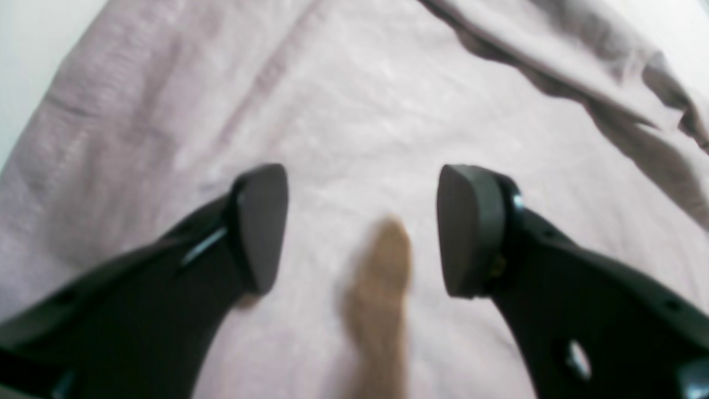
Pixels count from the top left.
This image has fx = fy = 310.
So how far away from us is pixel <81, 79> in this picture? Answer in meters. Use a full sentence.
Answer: The range from the camera to pixel <81, 79> is 0.101 m.
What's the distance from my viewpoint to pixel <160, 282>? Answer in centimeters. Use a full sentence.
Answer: The estimated depth of pixel <160, 282> from the camera is 6.2 cm.
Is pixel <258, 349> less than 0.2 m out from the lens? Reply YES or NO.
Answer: YES
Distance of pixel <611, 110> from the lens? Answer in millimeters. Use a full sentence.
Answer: From the viewpoint of this photo, pixel <611, 110> is 203 mm away.
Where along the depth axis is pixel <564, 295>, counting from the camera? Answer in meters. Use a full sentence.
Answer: The camera sees pixel <564, 295> at a depth of 0.063 m.
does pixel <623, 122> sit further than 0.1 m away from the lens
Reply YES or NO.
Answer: YES
